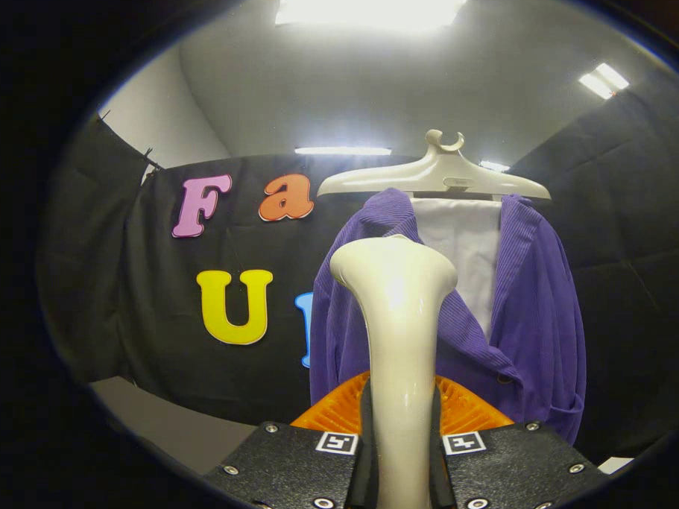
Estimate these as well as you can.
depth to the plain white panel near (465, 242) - 10.9 inches
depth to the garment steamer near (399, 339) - 4.3 inches
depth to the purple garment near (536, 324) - 8.3 inches
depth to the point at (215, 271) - 33.6 inches
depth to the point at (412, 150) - 105.9 inches
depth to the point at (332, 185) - 13.7 inches
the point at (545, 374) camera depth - 7.0 inches
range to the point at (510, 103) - 57.8 inches
